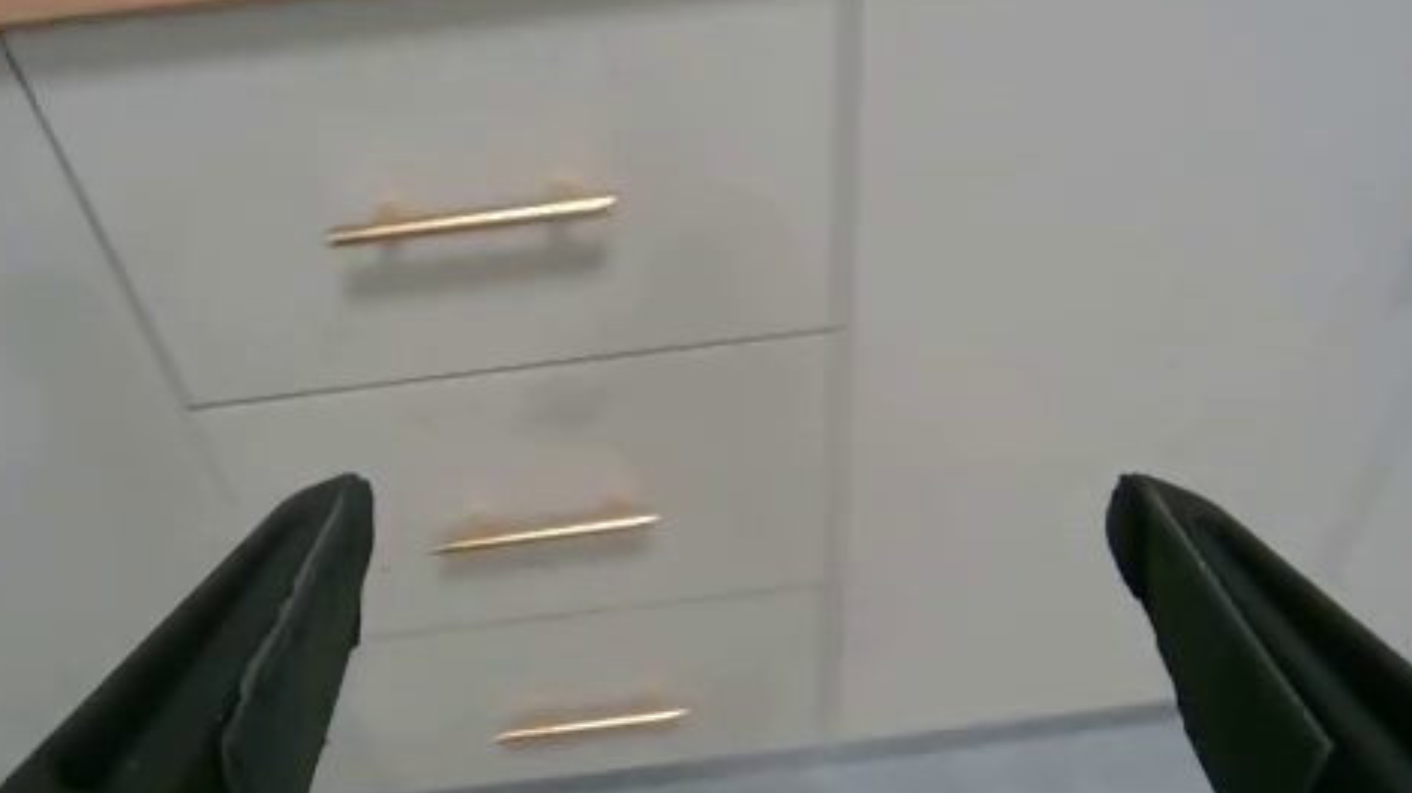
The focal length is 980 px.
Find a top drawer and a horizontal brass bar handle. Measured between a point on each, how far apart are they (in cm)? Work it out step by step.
Top drawer: pixel (253, 121), depth: about 50.2 cm
Horizontal brass bar handle: pixel (575, 208), depth: about 55.0 cm
Difference in the image plane: about 16.5 cm
Depth difference = 55.0 - 50.2 = 4.8 cm
Distance = sqrt(difference in the image plane^2 + depth difference^2) = sqrt(16.5^2 + 4.8^2) = 17.2 cm
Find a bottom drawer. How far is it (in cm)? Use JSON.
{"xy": [575, 680], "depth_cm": 84.3}
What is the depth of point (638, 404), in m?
0.66
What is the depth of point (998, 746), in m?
1.03
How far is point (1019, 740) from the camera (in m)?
1.04
